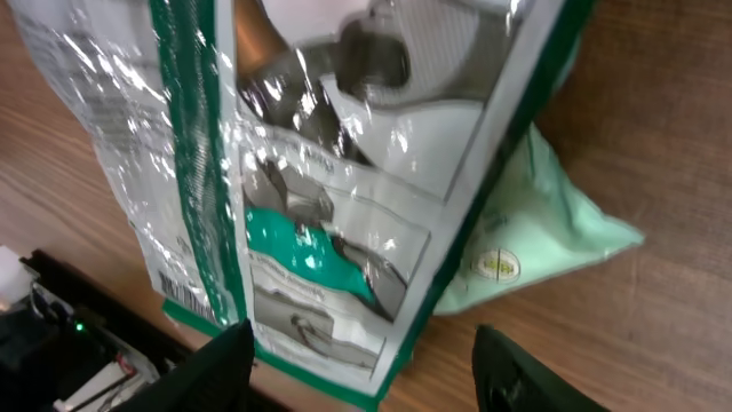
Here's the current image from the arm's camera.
Question: After rotating the image 360 degrees, does the pale green packet located at [538, 242] appear to the left of the package located at [333, 230]? Format: JSON
Answer: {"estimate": "no"}

Question: Suppose I mirror this picture across its horizontal axis. Would the pale green packet located at [538, 242] then appear on the right or left? Format: JSON
Answer: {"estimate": "right"}

